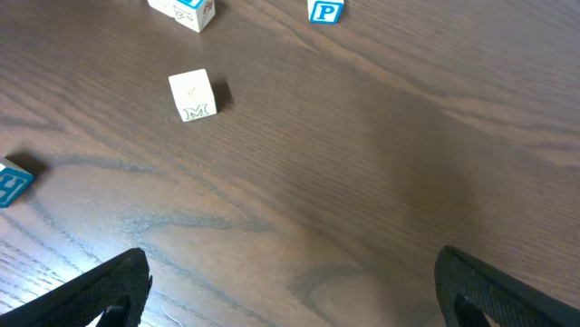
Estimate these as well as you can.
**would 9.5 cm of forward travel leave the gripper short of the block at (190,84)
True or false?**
True.

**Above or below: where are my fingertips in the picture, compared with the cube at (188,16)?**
Below.

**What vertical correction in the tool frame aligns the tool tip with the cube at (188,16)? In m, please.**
Up by 0.081 m.

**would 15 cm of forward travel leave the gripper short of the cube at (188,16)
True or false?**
True.

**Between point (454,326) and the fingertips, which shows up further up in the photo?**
The fingertips.

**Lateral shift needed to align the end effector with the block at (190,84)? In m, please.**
Left by 0.080 m.

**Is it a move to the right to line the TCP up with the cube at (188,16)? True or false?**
False.

